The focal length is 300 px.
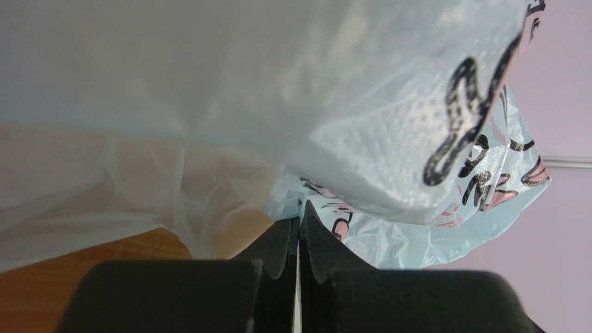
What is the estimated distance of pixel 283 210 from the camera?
127 mm

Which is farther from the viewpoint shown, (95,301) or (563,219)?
(563,219)

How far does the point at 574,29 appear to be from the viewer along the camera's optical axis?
58.9 cm

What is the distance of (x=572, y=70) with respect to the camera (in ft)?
2.121

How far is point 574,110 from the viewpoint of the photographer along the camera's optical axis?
0.723m

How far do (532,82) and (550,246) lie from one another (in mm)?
461

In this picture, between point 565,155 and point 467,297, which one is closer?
point 467,297

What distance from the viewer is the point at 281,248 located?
8.9 cm

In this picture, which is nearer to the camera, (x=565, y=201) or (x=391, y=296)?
(x=391, y=296)

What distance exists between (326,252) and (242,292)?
2.20 inches

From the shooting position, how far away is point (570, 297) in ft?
2.499

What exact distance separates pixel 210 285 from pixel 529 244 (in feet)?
3.444

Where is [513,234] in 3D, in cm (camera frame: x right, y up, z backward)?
(61.1, -18.7, -85.2)

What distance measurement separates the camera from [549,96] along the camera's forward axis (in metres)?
0.696

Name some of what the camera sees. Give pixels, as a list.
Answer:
- bag (389,138)

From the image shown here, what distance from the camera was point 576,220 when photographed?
0.815 meters

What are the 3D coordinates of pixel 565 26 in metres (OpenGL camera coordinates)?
(0.523, 0.282, -0.585)

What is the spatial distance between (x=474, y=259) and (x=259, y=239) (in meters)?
0.951
